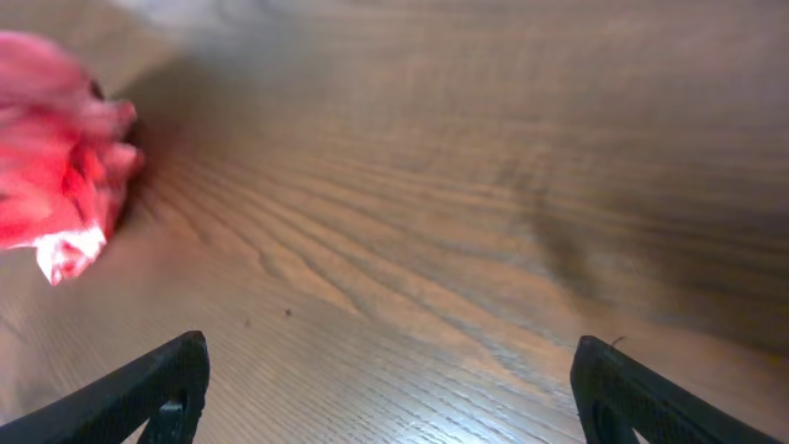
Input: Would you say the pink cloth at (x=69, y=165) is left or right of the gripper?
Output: Left
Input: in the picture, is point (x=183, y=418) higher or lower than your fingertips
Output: Lower
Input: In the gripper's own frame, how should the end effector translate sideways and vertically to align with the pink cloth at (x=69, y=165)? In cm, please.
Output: 29.8 centimeters to the left, 3.5 centimeters down
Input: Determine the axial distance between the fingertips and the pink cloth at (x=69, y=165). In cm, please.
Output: 27.9 centimeters
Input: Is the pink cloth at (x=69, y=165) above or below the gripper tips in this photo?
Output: Above
